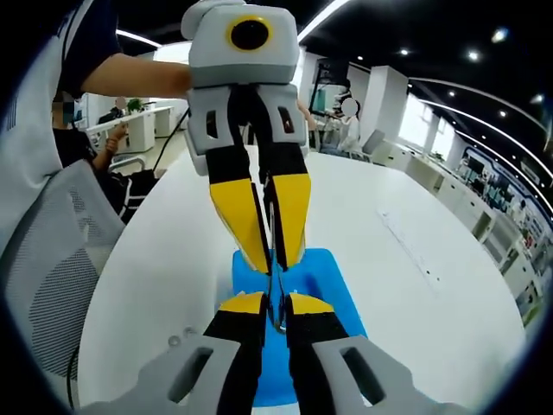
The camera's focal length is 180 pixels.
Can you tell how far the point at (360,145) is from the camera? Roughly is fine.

About 225 centimetres

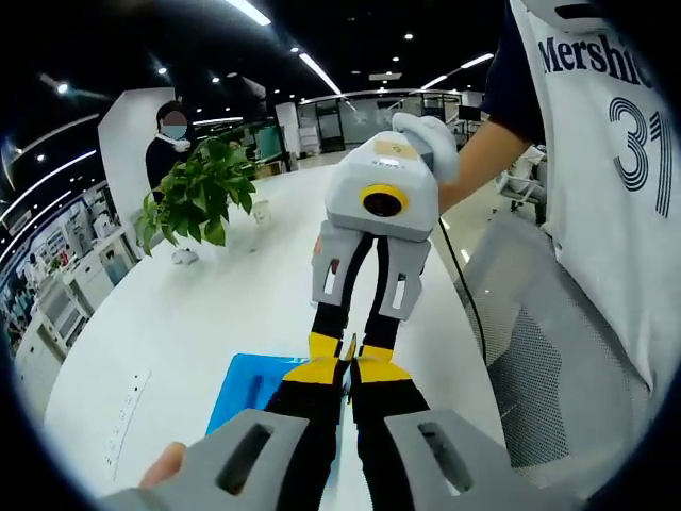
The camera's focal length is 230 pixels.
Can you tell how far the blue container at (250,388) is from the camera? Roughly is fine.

About 26 centimetres

